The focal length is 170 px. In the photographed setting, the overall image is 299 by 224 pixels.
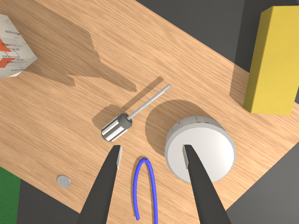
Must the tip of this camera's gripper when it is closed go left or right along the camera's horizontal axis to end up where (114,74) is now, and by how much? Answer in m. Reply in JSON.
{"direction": "left", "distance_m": 0.049}

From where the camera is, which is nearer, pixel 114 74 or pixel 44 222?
pixel 114 74

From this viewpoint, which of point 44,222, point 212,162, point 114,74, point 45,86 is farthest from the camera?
point 44,222

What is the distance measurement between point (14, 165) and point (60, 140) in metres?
0.11

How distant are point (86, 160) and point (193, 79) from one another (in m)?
0.21

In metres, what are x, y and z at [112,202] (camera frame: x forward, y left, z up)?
(0.286, 0.062, -0.155)

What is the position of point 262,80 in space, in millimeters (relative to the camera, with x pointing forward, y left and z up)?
(177, -120, 33)

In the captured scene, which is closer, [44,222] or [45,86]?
[45,86]

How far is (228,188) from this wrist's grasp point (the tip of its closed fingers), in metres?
0.16

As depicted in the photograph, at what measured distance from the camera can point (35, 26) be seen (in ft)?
0.72

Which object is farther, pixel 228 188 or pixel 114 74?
pixel 228 188

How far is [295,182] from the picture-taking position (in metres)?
0.23

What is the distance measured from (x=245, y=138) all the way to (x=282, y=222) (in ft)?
0.49

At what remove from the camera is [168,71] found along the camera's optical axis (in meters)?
0.21

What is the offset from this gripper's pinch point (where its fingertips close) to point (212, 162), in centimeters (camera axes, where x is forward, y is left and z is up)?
(3.6, -7.3, -2.5)

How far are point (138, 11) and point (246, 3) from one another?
12.0 cm

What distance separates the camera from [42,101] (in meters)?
0.25

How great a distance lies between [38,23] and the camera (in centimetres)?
21.9

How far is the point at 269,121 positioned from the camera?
211 mm

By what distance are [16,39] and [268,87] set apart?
30.8 cm

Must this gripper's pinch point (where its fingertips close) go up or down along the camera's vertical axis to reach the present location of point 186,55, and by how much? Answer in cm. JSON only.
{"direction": "up", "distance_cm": 10.4}

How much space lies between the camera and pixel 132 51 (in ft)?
0.69

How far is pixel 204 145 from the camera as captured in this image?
196 millimetres

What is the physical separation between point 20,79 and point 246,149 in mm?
335

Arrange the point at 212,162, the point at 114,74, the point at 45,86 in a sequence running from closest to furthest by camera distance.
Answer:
the point at 212,162 < the point at 114,74 < the point at 45,86

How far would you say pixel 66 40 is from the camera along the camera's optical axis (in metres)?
0.22

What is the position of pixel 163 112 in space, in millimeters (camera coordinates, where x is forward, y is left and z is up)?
(228, -18, -1)
